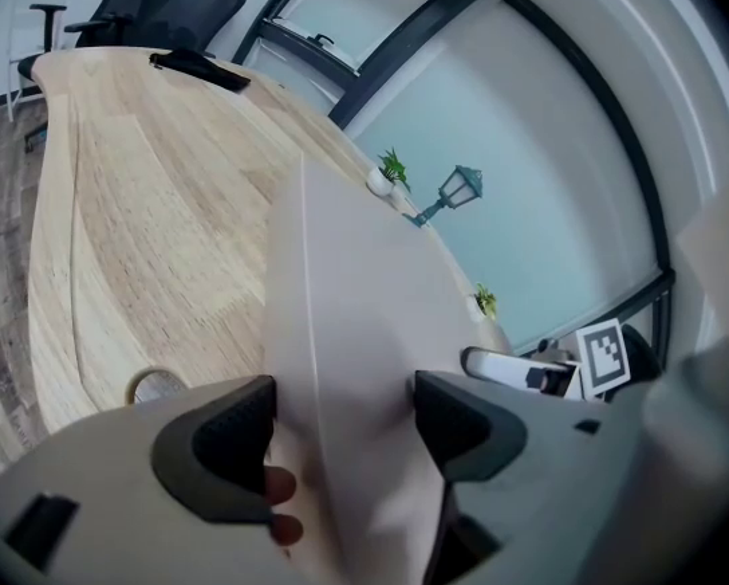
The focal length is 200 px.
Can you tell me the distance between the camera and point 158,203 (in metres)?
0.095

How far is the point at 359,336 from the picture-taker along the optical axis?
0.364ft

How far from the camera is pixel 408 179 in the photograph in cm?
86.4

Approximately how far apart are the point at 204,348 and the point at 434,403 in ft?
0.425

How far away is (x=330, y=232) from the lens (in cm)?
12.2

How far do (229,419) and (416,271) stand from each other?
0.511 ft

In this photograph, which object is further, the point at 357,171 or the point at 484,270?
the point at 484,270

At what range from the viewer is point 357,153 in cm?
48.7

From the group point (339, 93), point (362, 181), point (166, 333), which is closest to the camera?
point (166, 333)

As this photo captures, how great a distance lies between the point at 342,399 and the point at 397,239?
0.425 feet

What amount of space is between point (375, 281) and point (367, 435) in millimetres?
89

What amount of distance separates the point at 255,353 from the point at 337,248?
8.4cm

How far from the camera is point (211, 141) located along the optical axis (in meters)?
0.150

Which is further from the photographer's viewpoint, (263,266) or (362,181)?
(362,181)

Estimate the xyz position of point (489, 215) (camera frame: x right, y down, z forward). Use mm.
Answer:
(578, -337, 815)

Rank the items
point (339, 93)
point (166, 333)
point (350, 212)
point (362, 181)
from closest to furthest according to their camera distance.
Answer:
point (166, 333) → point (350, 212) → point (362, 181) → point (339, 93)

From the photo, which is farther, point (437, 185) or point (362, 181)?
point (437, 185)

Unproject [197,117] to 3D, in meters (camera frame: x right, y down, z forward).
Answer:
(-0.203, -0.215, 0.145)

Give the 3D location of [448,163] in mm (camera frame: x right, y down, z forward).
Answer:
(384, -561, 765)

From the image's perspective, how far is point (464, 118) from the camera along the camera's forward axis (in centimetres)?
63.9

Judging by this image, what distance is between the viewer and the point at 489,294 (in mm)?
396

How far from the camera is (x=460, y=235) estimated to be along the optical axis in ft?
2.996

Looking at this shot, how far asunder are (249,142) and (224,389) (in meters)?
0.281
